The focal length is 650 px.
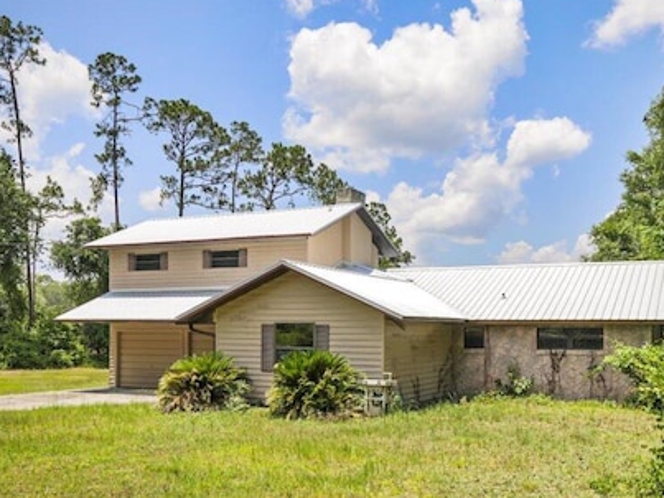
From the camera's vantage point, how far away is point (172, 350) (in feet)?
79.4

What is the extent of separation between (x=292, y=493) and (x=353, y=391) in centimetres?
716

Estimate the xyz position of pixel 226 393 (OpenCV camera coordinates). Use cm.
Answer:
(-274, 381, 1765)

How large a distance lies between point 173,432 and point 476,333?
32.2 ft

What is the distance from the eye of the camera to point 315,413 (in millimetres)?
15356

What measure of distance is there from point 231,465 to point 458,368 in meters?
10.8

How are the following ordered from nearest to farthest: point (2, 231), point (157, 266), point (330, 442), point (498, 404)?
point (330, 442) < point (498, 404) < point (157, 266) < point (2, 231)

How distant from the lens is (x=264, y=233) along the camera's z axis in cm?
2265

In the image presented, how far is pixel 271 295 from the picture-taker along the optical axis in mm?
18212

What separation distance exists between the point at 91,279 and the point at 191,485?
31074mm

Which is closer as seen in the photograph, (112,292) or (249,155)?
(112,292)

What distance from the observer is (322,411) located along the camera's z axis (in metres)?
15.4

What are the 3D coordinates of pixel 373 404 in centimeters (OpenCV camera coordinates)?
(102, 377, 1575)

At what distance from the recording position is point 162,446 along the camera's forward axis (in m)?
12.5

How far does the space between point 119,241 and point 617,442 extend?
19.8 m

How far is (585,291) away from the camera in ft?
63.0

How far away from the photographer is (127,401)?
1971 cm

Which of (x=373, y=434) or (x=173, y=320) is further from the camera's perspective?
(x=173, y=320)

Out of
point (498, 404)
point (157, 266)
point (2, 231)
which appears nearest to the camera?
point (498, 404)

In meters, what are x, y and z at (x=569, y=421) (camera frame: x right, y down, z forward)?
(5.29, 3.85, 14.04)

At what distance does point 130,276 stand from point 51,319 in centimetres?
1425

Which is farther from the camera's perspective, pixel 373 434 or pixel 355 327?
pixel 355 327

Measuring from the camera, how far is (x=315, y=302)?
1758 cm
